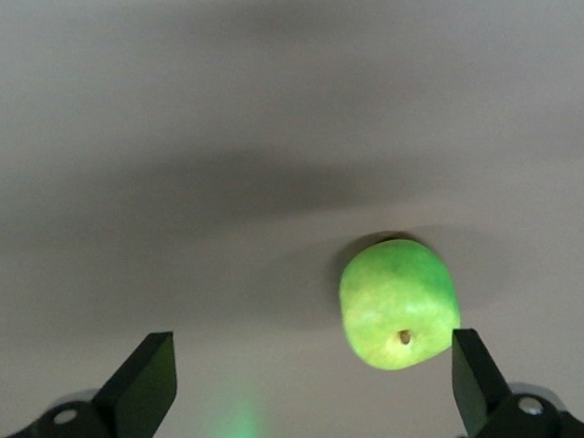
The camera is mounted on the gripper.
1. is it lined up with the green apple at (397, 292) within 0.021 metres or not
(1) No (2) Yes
1
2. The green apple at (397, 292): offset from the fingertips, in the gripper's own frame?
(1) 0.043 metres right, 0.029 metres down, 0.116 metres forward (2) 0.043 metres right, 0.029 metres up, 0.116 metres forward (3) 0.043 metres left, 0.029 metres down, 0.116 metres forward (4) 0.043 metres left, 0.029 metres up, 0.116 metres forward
1
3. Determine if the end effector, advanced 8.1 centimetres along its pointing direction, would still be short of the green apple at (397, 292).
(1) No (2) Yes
2
